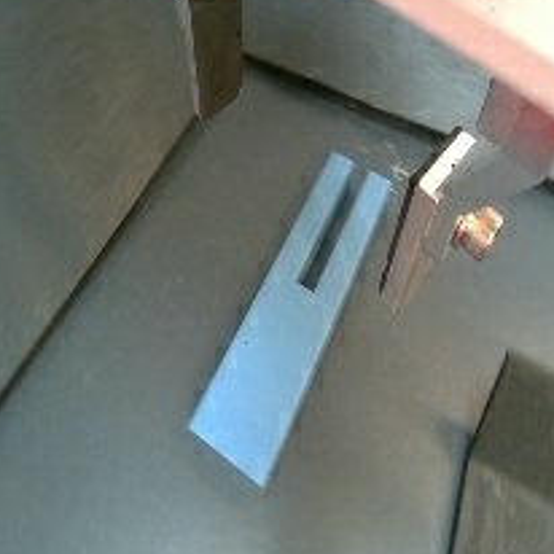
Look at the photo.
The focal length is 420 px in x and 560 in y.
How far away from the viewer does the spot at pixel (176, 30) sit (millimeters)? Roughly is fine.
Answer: 273 millimetres
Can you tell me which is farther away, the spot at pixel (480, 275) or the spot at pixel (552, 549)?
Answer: the spot at pixel (480, 275)
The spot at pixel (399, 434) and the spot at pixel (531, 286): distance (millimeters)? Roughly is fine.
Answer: 107 millimetres
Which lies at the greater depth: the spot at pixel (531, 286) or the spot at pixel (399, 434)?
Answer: the spot at pixel (531, 286)
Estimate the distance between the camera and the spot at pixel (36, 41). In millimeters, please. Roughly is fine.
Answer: 213 millimetres
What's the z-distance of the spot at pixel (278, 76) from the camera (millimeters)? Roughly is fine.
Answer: 312 millimetres
